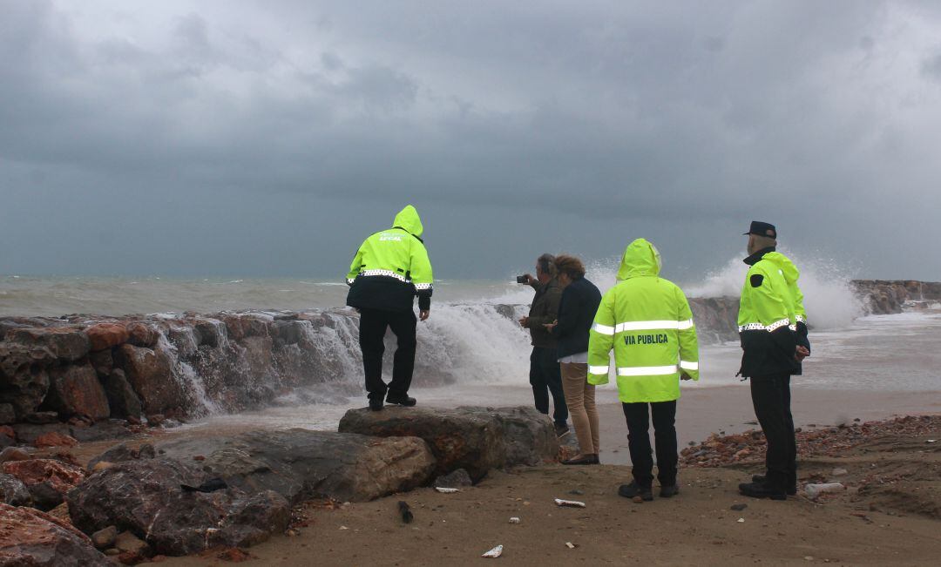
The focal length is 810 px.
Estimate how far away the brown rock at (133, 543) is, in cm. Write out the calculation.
Endpoints: (114, 546), (148, 546)
Physical span ~ 17.6 cm
Span in pixels = 148 - 114 = 34 px
Distance from the camera = focal length * physical span / span in pixels = 810 * 17.6 / 34 = 419.3 cm
